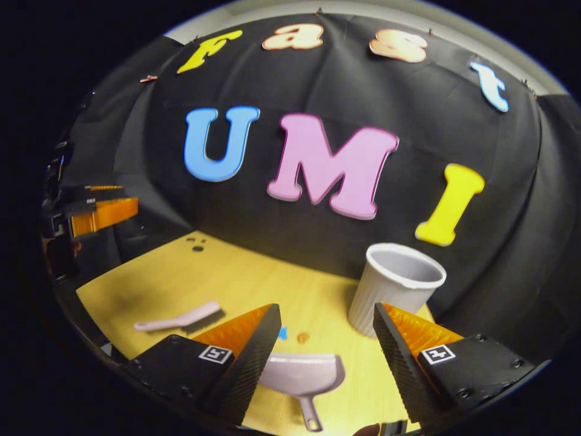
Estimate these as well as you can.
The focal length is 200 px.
camera depth of the point at [431, 279] = 40.0 centimetres
depth to the point at [416, 232] = 54.7 centimetres
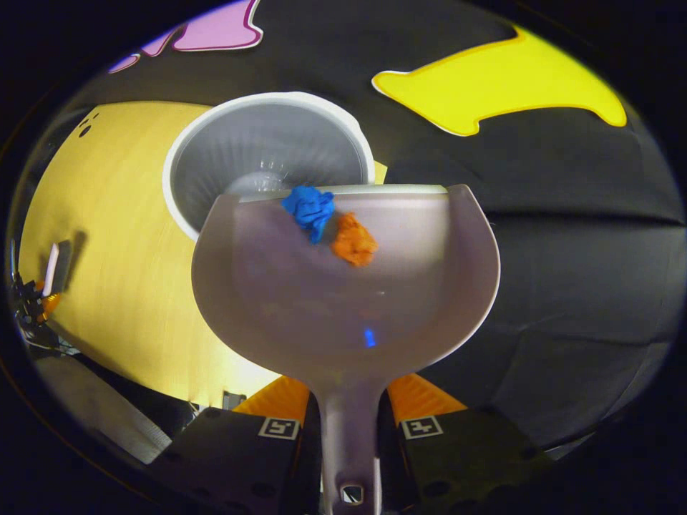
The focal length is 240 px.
camera depth of the point at [488, 368] = 41.7 centimetres
depth to the point at [454, 147] = 28.7 centimetres
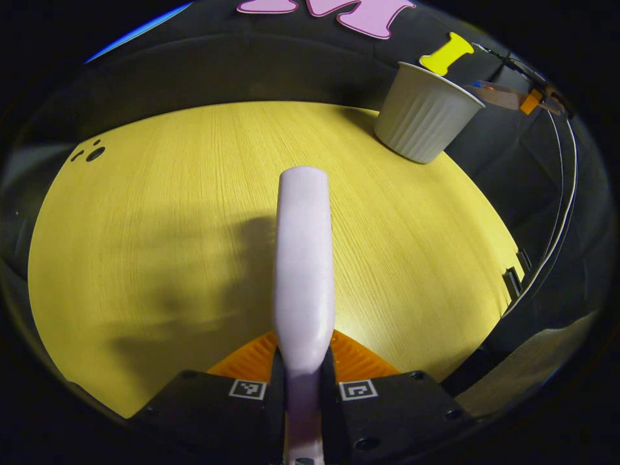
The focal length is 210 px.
camera depth of the point at [312, 182] = 13.2 centimetres
depth to the yellow wooden table at [159, 213] = 19.1 centimetres
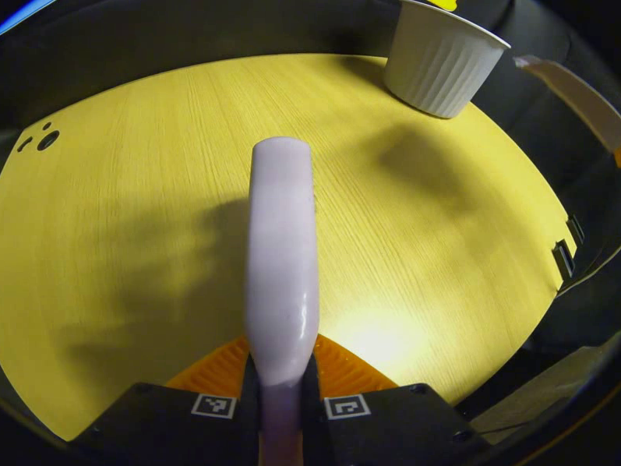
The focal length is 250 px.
camera depth of the broom at [282, 248] = 10.3 centimetres
depth to the point at [233, 189] = 21.9 centimetres
